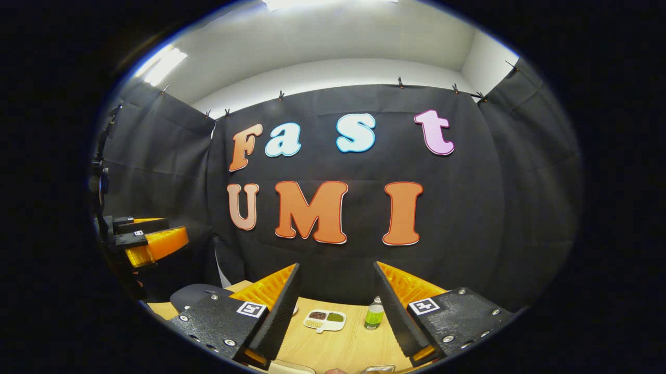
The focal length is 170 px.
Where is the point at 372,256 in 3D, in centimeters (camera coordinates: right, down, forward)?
(16.4, 32.4, 65.6)

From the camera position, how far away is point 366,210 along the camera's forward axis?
684 mm

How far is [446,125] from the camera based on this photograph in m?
0.629

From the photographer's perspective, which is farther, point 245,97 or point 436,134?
point 245,97

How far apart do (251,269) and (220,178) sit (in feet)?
2.255

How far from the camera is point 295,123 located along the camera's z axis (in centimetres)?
82.1

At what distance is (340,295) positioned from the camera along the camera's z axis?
0.671 m

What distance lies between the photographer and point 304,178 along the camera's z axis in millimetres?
770

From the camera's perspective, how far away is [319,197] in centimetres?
74.0

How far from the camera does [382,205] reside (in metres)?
0.670

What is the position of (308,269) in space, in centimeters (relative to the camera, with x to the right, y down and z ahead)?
(-12.4, 43.4, 72.3)

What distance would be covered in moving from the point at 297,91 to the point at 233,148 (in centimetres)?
62.5

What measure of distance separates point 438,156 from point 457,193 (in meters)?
0.208

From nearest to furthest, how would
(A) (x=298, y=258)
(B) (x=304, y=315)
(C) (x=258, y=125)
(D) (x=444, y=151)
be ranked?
1. (B) (x=304, y=315)
2. (D) (x=444, y=151)
3. (A) (x=298, y=258)
4. (C) (x=258, y=125)

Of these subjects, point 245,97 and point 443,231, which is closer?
point 443,231

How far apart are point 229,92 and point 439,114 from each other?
1.853 m

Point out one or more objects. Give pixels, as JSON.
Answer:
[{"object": "counter", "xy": [338, 348]}]

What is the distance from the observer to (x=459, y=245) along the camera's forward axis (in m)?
0.554
